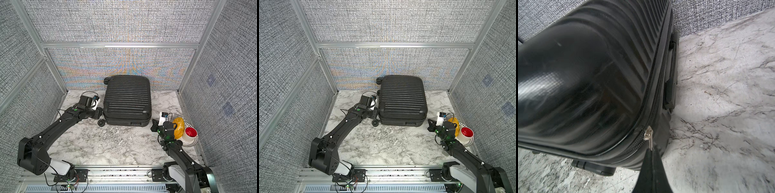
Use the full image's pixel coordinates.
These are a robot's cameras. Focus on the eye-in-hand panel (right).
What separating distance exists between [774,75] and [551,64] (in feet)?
1.105

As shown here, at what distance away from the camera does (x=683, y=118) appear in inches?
9.17

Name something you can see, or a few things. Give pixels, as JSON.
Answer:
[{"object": "seam track", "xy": [657, 100]}, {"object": "zipper", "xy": [648, 134]}]

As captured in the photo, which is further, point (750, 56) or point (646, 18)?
point (750, 56)

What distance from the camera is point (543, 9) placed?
506mm

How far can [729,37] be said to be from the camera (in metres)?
0.309

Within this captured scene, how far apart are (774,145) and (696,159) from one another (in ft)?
0.368

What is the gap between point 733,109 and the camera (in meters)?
0.199

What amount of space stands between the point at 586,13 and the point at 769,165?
269 millimetres

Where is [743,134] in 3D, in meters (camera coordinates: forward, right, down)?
(0.172, 0.162, 0.059)

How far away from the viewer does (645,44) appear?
12.4 centimetres

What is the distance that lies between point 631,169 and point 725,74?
26.9 centimetres

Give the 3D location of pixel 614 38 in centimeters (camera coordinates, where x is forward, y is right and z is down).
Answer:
(8.6, -2.5, -4.3)

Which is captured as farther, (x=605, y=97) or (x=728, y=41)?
(x=728, y=41)

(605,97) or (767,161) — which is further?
(767,161)

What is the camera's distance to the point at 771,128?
0.524 feet

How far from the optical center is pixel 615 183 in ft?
0.729

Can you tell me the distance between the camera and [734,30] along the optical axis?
1.049 ft
